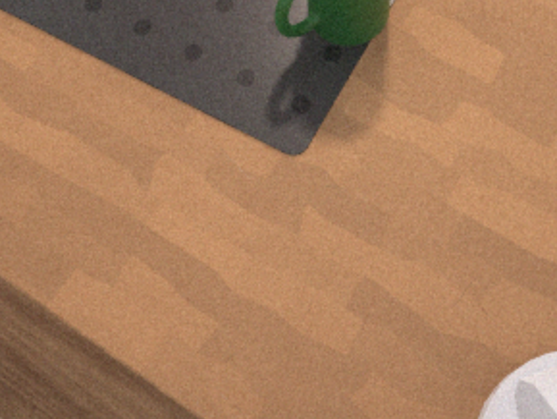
Depth estimate for pixel x=344, y=261, please. No need to be exact. Say it as you would aloud.
Sixty centimetres
Estimate the true distance between pixel x=344, y=261 and pixel x=284, y=0. No need to be exact. Say it as you would aloud.
Nineteen centimetres
Which of pixel x=326, y=39 or pixel x=542, y=358 is the shorter distance from the camera?
Pixel x=542, y=358
Checking: how far is pixel x=124, y=298 from my camera right now? No need to be exact. Say it as you would aloud.
Sixty centimetres
is pixel x=342, y=246 further away than 30 centimetres from cam
(Y/N)
Y
I'd like the distance from the camera to pixel x=284, y=0. No need to be exact. Say it as you would aloud.
Fifty-seven centimetres
In three-dimensional space, how far apart are pixel x=542, y=358 and pixel x=326, y=39? No need to be exact. Say it as you would aloud.
Twenty-eight centimetres
Where along the depth axis is pixel x=482, y=66, counting from the camera? No need to be exact. Say it as you would aloud.
Sixty-three centimetres
